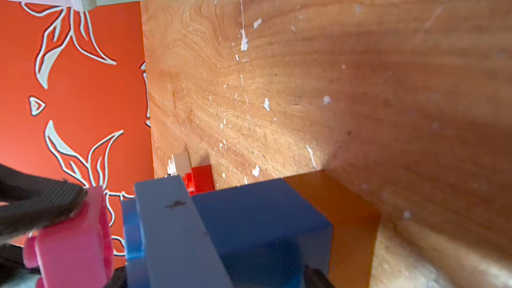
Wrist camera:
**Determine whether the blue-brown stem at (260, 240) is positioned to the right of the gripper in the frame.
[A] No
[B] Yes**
[B] Yes

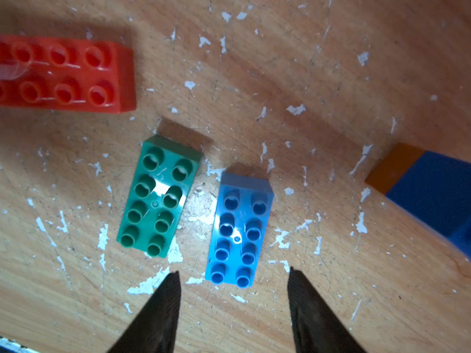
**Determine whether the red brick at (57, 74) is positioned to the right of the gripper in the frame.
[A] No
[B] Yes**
[A] No

